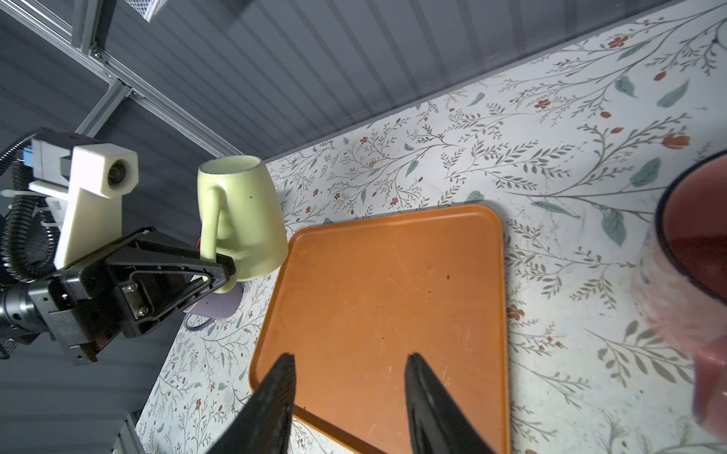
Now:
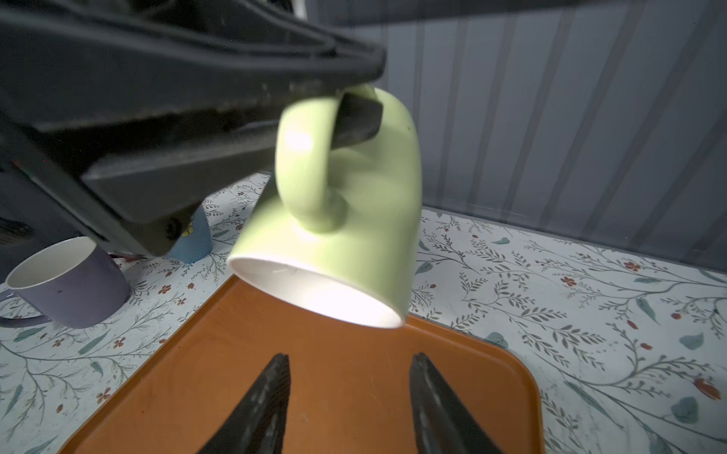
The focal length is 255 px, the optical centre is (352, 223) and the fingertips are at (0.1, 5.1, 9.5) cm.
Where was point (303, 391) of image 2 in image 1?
[348, 295]
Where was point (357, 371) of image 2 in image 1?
[377, 269]
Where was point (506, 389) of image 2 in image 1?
[479, 232]
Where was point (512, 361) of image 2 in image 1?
[481, 209]
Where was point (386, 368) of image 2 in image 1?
[395, 258]
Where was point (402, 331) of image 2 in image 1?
[402, 227]
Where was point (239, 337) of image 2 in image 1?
[305, 282]
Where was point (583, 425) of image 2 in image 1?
[544, 230]
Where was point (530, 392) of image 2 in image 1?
[497, 226]
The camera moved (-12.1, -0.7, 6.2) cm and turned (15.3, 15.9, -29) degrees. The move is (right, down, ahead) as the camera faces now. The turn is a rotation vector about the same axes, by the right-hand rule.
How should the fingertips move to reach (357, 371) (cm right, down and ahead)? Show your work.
Same point in image 1: (377, 269)
Lens distortion: small
With the camera's turn undone = (377, 269) rotated by (-15.3, -15.9, 29) degrees = (260, 333)
Disparity in x = 260 − 357 = -97 px
Pixels from centre = 260 − 352 = -92 px
Depth = (focal length × move right − pixels from centre × move ahead) ÷ disparity = (255 × (-12.1) − (-92) × 6.2) ÷ (-97) = (-3085.5 − (-570.4)) ÷ (-97) = -2515.1 ÷ (-97) = 25.9 cm
Right of the camera ≈ 0.5 cm
Down from the camera ≈ 14.0 cm
From the fingertips = (right, down, depth) − fingertips = (0.5, 14.0, 25.9) − (0.1, 5.1, 9.5) = (0.4, 8.9, 16.4) cm
Between the fingers? no
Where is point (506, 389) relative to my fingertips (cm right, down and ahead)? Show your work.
Same point in image 1: (479, 232)
Lens distortion: small
With the camera's turn undone = (479, 232) rotated by (-15.3, -15.9, 29) degrees = (372, 340)
Disparity in x = 372 − 506 = -134 px
Pixels from centre = 372 − 352 = 20 px
Depth = (focal length × move right − pixels from centre × move ahead) ÷ disparity = (255 × (-12.1) − 20 × 6.2) ÷ (-134) = (-3085.5 − 124) ÷ (-134) = -3209.5 ÷ (-134) = 24.0 cm
Right of the camera ≈ 14.6 cm
Down from the camera ≈ 14.7 cm
From the fingertips = (right, down, depth) − fingertips = (14.6, 14.7, 24.0) − (0.1, 5.1, 9.5) = (14.5, 9.6, 14.5) cm
Between the fingers? no
